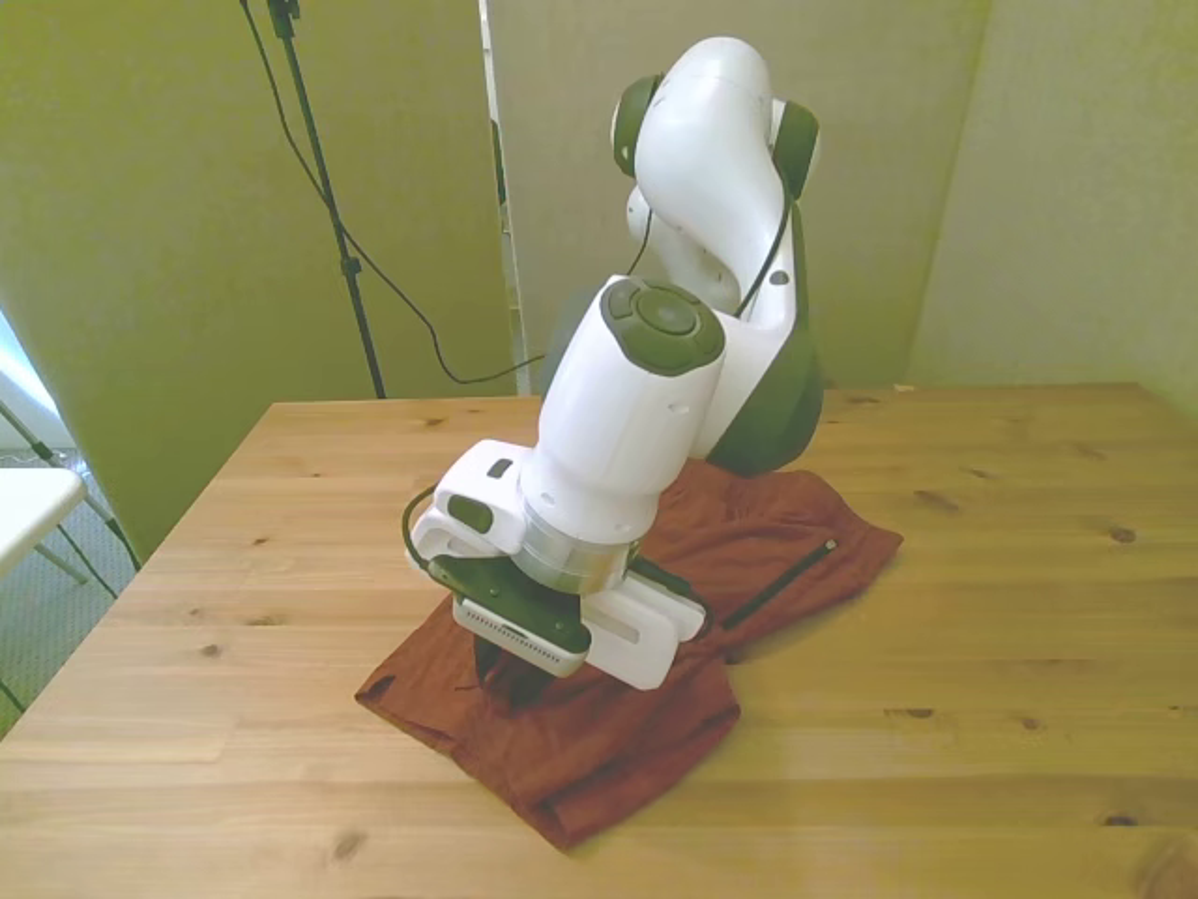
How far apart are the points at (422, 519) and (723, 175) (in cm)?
34.4
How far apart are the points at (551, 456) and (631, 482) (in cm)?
4.9
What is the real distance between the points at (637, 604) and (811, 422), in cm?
16.0
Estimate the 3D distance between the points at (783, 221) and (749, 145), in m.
0.07
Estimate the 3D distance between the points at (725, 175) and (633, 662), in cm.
36.9
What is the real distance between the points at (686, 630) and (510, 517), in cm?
14.0
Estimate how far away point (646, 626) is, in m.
0.47
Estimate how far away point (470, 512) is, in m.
0.46
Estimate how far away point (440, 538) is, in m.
0.50
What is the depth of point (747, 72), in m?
0.62
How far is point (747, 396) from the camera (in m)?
0.46
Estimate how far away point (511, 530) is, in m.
0.45
